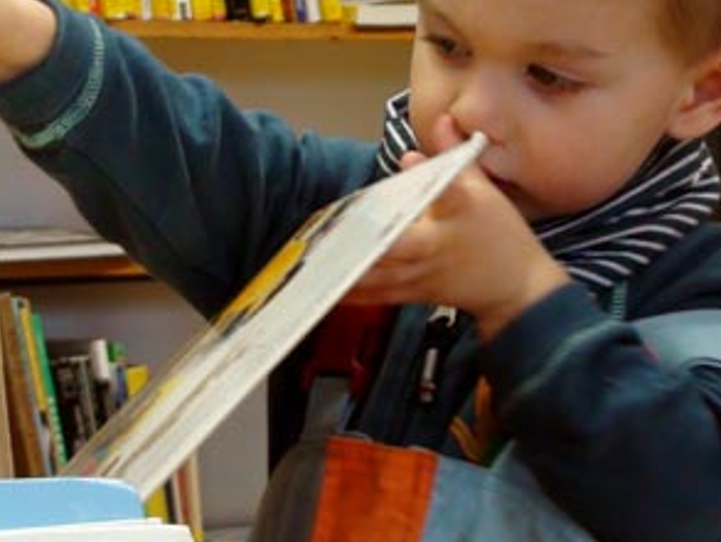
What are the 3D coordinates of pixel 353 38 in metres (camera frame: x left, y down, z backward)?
(0.01, -0.37, -3.39)

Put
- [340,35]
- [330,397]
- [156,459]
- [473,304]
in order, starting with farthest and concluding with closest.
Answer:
[340,35], [330,397], [473,304], [156,459]

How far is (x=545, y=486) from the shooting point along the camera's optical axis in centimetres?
108

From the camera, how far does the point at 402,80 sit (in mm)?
3711

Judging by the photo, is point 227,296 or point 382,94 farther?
point 382,94

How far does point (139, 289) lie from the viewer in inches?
139

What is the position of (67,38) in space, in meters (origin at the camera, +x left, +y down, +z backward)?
(0.17, -0.13, -1.19)

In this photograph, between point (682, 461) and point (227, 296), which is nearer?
point (682, 461)

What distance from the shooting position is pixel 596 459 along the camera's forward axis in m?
1.04

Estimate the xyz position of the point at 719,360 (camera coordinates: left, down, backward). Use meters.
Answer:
(-0.19, 0.05, -1.11)

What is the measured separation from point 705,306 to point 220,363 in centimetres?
45

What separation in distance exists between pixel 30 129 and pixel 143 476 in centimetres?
54

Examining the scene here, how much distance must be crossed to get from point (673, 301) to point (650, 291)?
0.02 metres

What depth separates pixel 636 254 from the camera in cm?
117

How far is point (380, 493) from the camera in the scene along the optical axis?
109cm

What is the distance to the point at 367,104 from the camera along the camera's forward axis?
3698 mm

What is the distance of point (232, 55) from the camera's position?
3.57 m

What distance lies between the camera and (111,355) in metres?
3.21

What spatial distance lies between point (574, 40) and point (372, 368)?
24 centimetres

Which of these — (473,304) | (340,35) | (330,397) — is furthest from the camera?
(340,35)

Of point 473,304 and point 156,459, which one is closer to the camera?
point 156,459

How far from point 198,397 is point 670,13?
49 centimetres

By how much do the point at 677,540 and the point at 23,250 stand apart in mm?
2135
